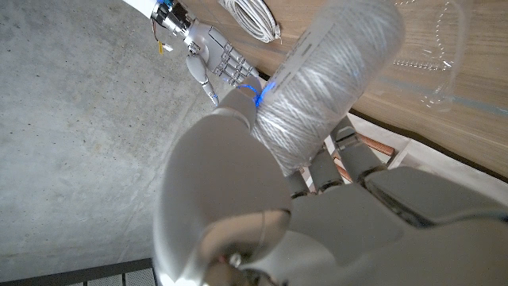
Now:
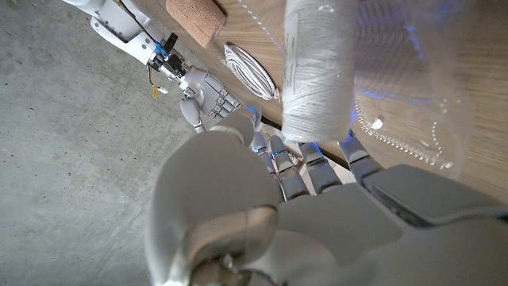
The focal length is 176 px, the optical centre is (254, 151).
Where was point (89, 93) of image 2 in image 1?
[89, 57]
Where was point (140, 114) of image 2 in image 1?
[142, 79]
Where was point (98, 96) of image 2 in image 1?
[98, 60]
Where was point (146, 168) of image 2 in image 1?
[154, 133]
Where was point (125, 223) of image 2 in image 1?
[141, 187]
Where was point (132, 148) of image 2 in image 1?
[138, 114]
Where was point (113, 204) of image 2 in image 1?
[128, 170]
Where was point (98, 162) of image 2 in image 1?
[109, 129]
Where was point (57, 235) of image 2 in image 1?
[83, 199]
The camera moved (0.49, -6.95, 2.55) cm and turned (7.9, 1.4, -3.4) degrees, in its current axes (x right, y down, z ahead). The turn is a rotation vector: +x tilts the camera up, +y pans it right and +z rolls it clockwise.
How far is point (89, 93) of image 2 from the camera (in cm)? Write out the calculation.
Same point in image 1: (89, 57)
Lens distortion: small, but non-square pixels can throw off triangulation
Depth ≈ 69.9 cm
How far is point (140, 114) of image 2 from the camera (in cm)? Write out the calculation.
Same point in image 1: (142, 79)
Lens distortion: small, but non-square pixels can throw off triangulation
Depth ≈ 82.6 cm
